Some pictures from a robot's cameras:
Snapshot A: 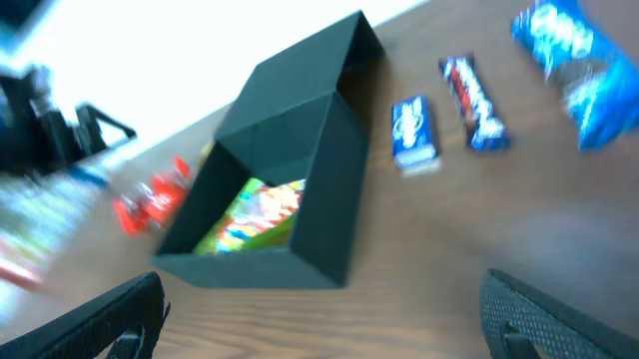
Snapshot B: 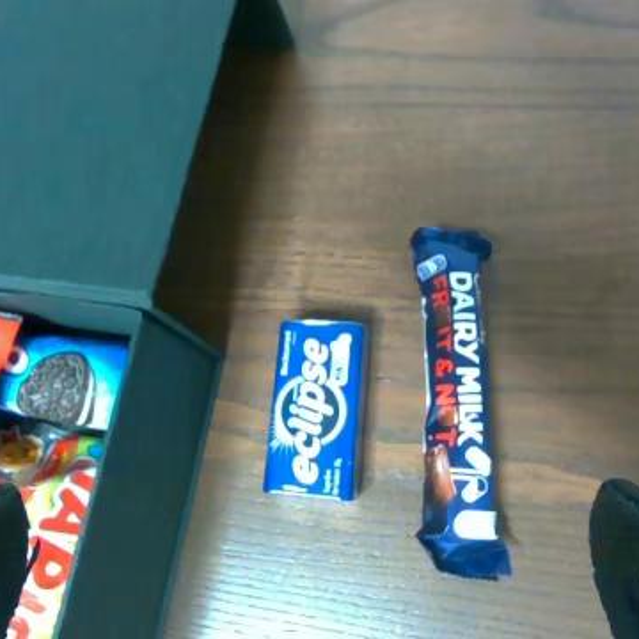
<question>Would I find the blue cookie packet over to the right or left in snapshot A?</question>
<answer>right</answer>
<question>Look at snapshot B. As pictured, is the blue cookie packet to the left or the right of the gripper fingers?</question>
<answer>left</answer>
